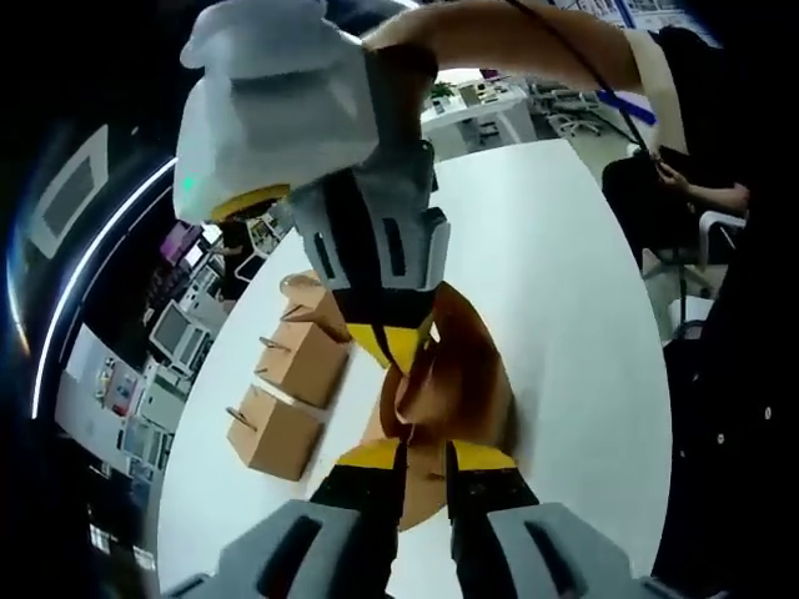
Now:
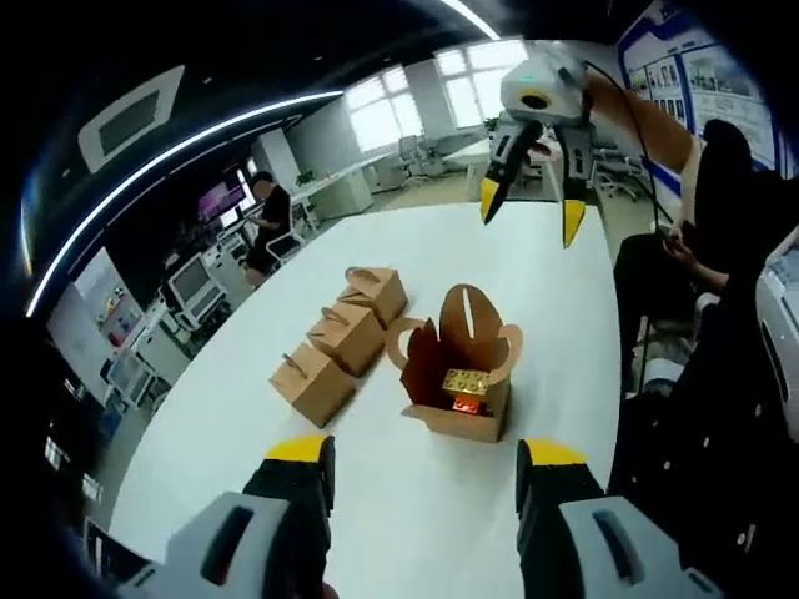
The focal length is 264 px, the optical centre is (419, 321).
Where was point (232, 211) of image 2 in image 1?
[195, 248]
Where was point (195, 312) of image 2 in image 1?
[184, 360]
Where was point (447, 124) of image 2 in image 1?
hidden
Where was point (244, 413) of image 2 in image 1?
[228, 469]
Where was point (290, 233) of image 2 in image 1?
[255, 254]
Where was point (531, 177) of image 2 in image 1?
[487, 135]
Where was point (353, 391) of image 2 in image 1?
[322, 426]
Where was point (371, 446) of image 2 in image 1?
hidden
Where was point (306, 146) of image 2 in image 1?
hidden
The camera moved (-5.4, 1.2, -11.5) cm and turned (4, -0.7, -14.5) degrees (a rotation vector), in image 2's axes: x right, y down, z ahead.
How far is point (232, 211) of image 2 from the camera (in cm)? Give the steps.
Same point in image 1: (195, 248)
Lens distortion: too large to triangulate
Depth by eye: about 228.7 cm
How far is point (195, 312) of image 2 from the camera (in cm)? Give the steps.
Same point in image 1: (184, 360)
Lens distortion: too large to triangulate
Depth by eye: about 176.1 cm
